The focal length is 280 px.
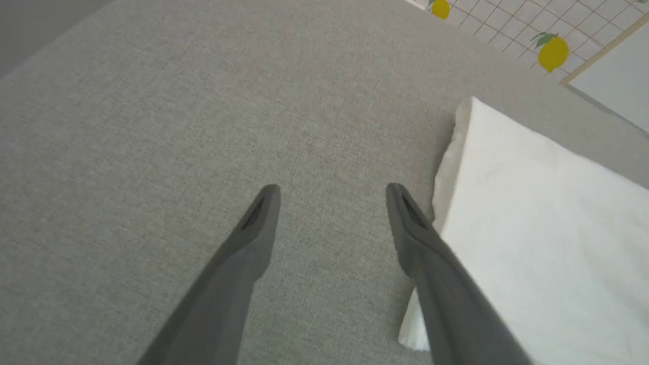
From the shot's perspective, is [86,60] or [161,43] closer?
[86,60]

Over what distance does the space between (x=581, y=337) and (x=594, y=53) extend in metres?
0.872

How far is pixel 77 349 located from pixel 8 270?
6.1cm

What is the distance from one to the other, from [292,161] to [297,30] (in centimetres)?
15.4

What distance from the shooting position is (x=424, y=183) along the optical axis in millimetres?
230

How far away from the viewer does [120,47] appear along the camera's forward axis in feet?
0.717

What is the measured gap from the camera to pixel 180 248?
0.550 feet

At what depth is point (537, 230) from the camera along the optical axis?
8.62 inches

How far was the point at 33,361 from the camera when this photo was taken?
13.1 centimetres

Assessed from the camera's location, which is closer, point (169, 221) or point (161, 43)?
point (169, 221)

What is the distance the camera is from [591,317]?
216mm

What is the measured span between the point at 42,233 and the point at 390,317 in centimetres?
21.4

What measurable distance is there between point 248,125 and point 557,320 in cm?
27.5

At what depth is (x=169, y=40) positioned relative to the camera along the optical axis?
23.3cm

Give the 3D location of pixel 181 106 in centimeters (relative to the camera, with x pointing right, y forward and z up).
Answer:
(-10.7, 20.8, 5.8)

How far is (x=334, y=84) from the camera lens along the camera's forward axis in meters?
0.254

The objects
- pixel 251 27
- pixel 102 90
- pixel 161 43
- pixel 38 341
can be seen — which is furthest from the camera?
pixel 251 27

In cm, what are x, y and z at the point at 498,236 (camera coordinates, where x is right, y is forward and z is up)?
(12.7, 20.8, -4.0)

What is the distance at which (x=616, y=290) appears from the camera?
0.231m

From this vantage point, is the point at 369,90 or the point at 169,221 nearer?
the point at 169,221

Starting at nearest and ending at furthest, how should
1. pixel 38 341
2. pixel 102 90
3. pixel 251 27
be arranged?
1. pixel 38 341
2. pixel 102 90
3. pixel 251 27

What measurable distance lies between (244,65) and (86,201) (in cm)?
15.5

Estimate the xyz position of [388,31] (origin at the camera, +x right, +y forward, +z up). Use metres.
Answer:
(0.074, 0.319, 0.174)
